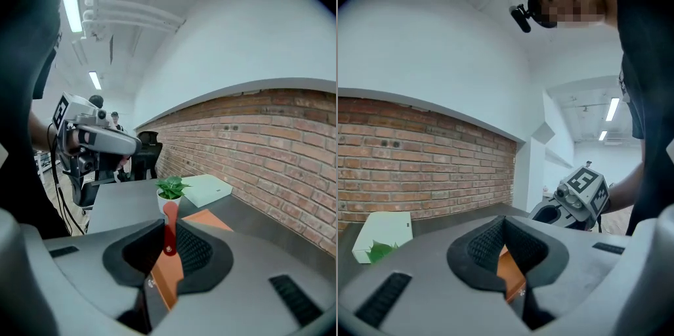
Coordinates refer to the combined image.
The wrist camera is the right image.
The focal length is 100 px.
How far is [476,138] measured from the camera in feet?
2.56

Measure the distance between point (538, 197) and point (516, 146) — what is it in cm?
70.1

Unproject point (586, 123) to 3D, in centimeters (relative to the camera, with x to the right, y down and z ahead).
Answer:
(300.4, -167.9, 293.1)

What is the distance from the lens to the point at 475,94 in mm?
581

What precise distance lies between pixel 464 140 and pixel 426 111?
0.33m

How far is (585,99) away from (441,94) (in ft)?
10.34

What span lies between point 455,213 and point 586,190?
2.572 feet

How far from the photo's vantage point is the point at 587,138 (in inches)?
148.88

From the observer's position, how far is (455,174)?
66.6cm

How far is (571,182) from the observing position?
191mm

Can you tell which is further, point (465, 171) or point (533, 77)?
point (533, 77)

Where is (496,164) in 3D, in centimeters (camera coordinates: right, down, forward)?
(-8.7, -2.9, 97.0)

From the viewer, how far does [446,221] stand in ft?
1.71

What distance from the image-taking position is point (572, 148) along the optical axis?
13.253ft

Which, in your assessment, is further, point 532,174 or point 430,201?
point 532,174

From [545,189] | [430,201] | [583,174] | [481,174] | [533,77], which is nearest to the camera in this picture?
[583,174]

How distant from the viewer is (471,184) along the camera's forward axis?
767 mm
